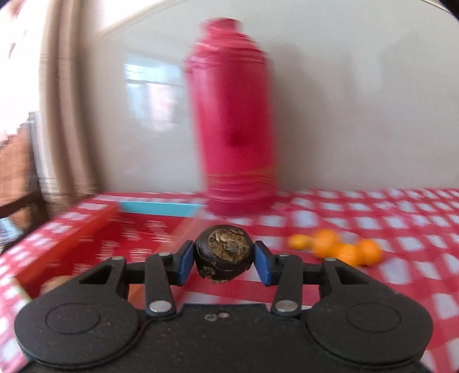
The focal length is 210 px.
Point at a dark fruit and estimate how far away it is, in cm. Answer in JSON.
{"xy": [223, 251], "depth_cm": 11.2}
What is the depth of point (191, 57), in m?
0.306
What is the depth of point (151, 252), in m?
0.288
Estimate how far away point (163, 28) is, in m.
0.420
